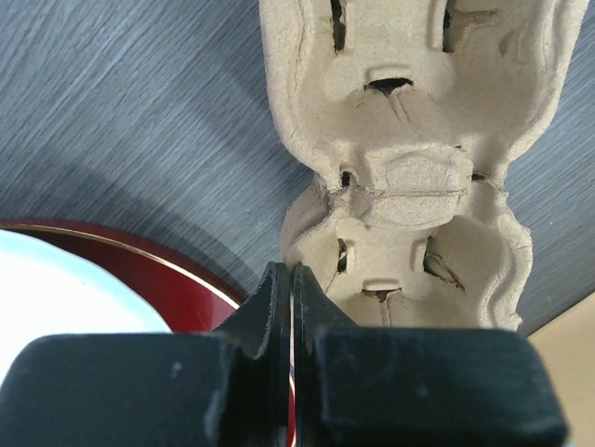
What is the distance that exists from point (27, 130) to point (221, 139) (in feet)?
0.318

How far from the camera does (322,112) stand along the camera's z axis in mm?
138

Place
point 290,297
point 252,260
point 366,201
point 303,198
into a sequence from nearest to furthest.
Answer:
point 290,297
point 366,201
point 303,198
point 252,260

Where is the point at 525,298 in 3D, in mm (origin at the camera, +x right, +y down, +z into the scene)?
(161, 51, 255)

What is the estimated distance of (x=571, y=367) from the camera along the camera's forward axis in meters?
0.282

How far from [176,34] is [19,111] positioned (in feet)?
0.286

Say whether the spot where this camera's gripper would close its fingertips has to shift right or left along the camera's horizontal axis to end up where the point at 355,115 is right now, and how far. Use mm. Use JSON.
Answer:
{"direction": "right", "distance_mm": 26}

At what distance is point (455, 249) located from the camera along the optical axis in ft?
0.551

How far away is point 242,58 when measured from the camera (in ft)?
0.574

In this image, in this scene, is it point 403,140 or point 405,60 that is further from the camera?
point 405,60

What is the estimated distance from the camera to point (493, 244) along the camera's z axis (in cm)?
14.4

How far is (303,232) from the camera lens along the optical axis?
0.143 meters

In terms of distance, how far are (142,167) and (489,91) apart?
16.6cm

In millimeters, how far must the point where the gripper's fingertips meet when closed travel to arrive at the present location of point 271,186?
69

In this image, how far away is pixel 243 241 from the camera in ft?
0.715

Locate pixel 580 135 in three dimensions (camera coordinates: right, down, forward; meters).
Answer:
(0.161, -0.051, 0.205)

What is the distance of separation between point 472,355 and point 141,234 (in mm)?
208

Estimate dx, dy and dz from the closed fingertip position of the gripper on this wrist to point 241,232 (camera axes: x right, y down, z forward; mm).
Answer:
(-30, -14, 66)

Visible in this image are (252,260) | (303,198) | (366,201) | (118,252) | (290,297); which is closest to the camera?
(290,297)

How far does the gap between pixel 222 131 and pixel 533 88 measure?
0.447 ft

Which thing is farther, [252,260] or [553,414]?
[252,260]

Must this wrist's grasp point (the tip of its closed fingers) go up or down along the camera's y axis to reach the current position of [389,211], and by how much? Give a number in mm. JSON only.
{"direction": "up", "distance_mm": 23}

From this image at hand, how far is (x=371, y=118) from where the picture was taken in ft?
0.459

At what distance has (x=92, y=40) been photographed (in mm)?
167

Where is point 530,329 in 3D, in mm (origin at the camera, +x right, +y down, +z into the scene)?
(173, 77, 269)

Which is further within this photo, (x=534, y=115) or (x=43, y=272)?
(x=43, y=272)

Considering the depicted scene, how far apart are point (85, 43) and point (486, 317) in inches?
8.55
